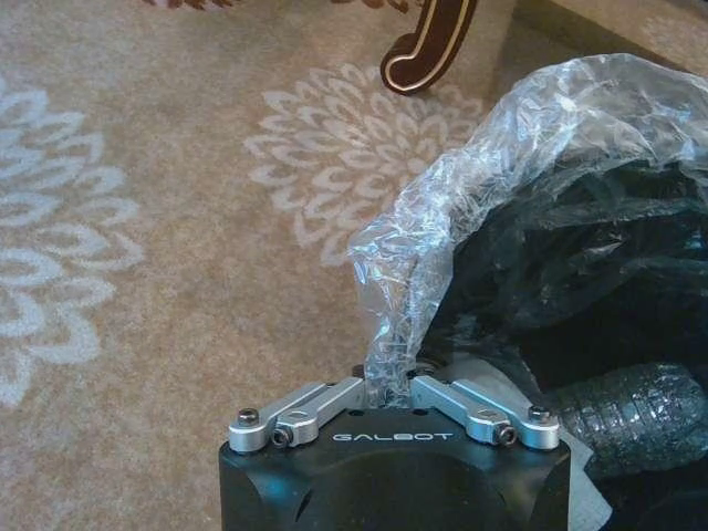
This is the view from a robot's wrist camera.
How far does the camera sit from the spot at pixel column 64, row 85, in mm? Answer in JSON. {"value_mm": 511}
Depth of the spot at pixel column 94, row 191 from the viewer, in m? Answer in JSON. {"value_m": 0.450}
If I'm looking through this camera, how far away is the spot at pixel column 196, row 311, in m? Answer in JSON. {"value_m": 0.414}
